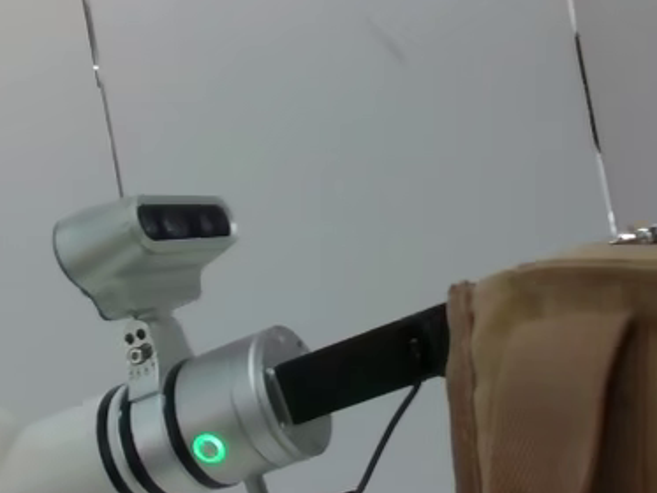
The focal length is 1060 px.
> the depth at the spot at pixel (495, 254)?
I'd say 881 mm.
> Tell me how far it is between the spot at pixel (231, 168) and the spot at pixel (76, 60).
Around 139 mm.
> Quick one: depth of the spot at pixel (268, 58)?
Roughly 843 mm.
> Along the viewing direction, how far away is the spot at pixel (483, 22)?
It's about 902 mm away.
